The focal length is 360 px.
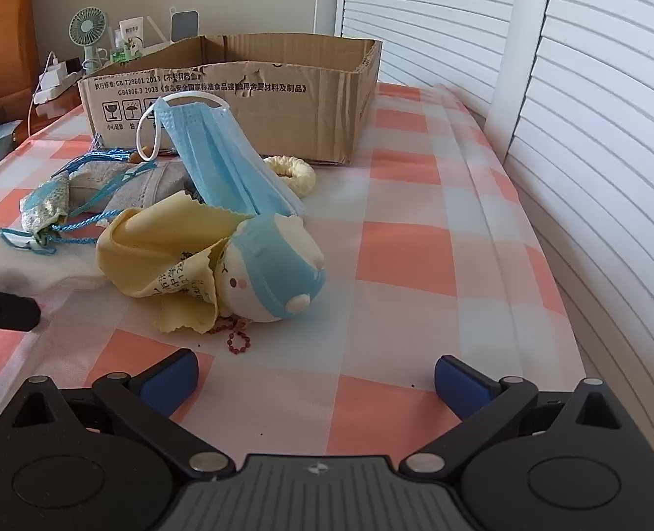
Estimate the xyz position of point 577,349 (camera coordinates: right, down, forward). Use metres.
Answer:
(0.140, 0.046, 0.167)

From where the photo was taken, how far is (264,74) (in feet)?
0.76

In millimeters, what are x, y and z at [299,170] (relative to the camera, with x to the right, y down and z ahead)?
(-20, -68, 259)

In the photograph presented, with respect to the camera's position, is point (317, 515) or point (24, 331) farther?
point (24, 331)

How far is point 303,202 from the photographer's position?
0.24 m

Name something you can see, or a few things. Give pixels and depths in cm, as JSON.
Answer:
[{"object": "blue-capped plush toy", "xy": [276, 273], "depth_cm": 14.5}]

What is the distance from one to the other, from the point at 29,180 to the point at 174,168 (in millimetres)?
191

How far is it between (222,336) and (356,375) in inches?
2.48

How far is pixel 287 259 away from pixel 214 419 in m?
0.07

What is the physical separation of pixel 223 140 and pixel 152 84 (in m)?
0.14

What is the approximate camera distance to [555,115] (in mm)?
299

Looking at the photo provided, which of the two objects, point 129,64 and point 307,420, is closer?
point 307,420

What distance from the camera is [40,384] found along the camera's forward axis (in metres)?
0.07

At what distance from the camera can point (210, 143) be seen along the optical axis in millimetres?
171

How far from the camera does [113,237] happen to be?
0.15 meters

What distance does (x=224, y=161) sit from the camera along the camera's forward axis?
0.18 m

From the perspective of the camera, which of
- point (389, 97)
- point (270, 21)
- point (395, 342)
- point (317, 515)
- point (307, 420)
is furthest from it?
point (270, 21)

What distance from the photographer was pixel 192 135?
16.6 centimetres
